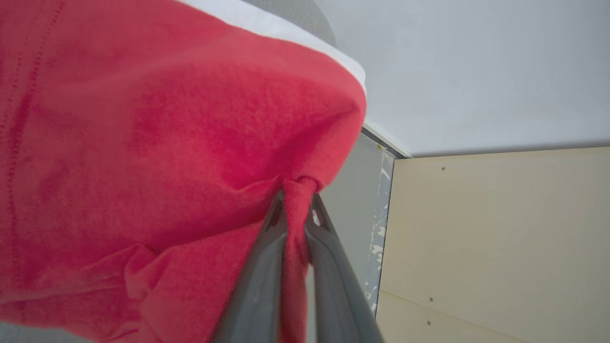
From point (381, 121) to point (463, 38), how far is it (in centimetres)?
32.4

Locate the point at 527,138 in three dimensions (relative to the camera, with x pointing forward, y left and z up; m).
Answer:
(0.652, -0.650, 0.146)

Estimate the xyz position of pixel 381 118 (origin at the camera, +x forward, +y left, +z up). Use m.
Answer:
(0.715, -0.234, 0.217)

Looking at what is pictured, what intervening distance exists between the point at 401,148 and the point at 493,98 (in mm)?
334

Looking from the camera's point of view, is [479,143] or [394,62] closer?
[394,62]

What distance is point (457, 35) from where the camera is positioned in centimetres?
41.7

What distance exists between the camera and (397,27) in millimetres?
428

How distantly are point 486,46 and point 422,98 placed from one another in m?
0.180

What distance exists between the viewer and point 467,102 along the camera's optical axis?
1.873 feet

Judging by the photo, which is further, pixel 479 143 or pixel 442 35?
pixel 479 143

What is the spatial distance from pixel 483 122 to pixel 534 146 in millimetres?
209

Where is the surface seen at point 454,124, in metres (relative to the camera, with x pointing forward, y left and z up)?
(0.667, -0.436, 0.188)

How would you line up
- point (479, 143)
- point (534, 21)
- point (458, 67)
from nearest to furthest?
point (534, 21) → point (458, 67) → point (479, 143)

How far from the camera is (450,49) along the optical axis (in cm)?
44.7

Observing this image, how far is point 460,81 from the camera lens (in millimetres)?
517

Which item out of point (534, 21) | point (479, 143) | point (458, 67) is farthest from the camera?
point (479, 143)

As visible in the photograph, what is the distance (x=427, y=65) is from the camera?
49.6cm

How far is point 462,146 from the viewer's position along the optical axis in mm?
766

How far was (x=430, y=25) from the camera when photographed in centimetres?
41.1

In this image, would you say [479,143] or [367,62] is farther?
[479,143]

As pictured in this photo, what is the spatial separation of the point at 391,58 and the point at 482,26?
166mm

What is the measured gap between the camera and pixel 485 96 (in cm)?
54.1

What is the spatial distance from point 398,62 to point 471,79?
0.170 metres
